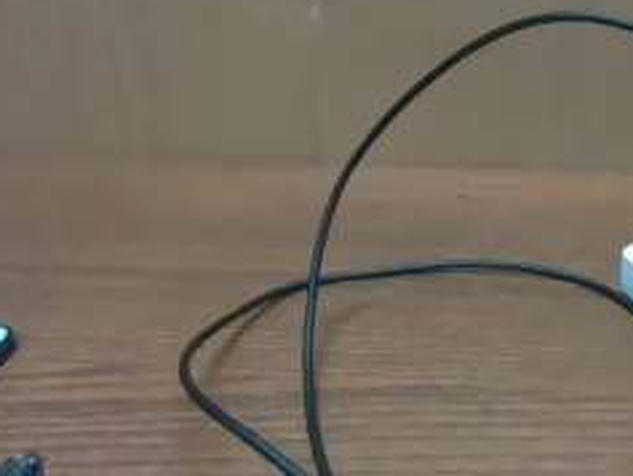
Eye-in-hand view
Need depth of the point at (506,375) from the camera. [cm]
40.8
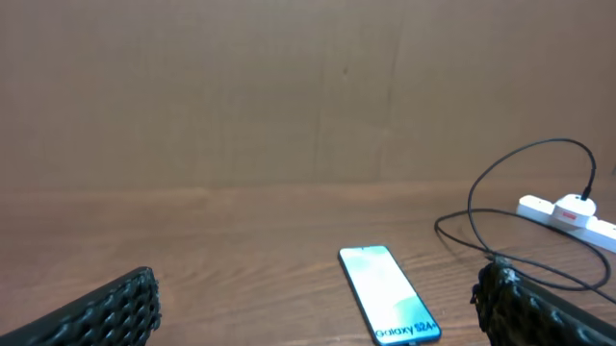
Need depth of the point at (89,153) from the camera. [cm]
56.6
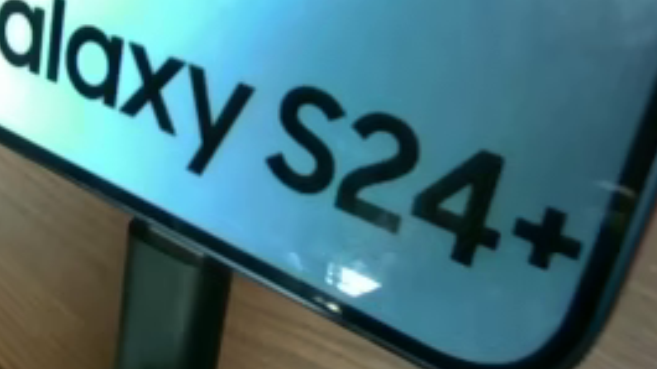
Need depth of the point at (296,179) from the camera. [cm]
6.8
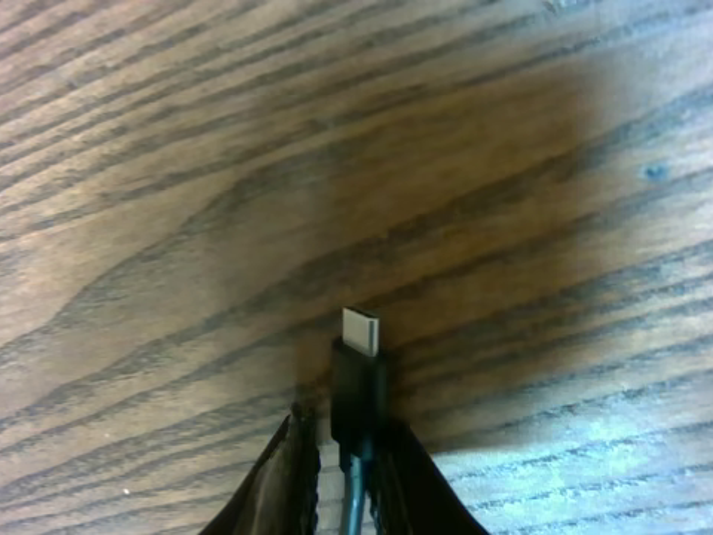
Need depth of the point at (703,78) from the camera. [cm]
6.7
